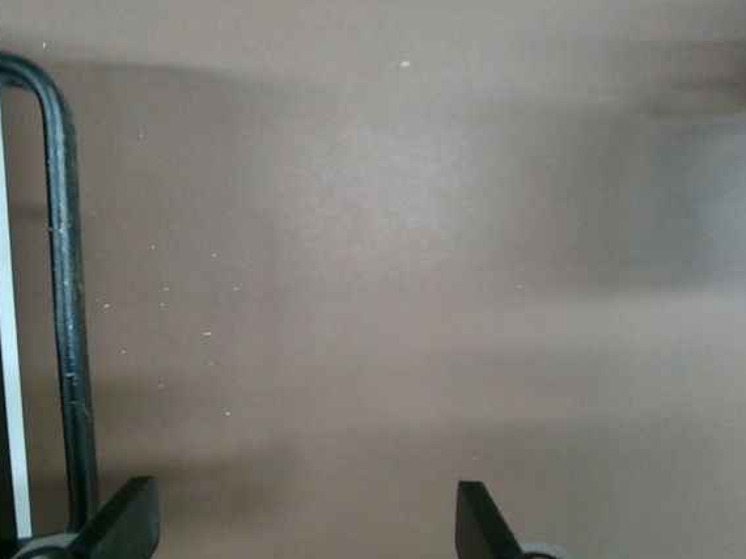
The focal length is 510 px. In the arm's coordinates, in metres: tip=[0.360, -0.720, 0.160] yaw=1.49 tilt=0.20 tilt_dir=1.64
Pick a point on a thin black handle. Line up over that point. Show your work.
Thin black handle: at (3, 70)
Where the gripper would land: (274, 399)
Offset right in the picture ≈ -0.104 m
Offset up in the picture ≈ 0.154 m
Picture right, in the arm's axes = (cos(yaw), sin(yaw)) = (cos(1.49), sin(1.49)) = (0.081, 0.997)
Picture up, in the arm's axes = (-sin(yaw), cos(yaw)) = (-0.997, 0.081)
Move = offset right × picture right + offset up × picture up = -0.104 × (0.081, 0.997) + 0.154 × (-0.997, 0.081) = (-0.162, -0.091) m
Target = tip + move = (0.360, -0.720) + (-0.162, -0.091) = (0.198, -0.811) m
Distance to move = √((-0.162)² + (-0.091)²) = 0.186 m
Lined up before moving (within 0.02 m)? 0.186 ≥ 0.02, so no
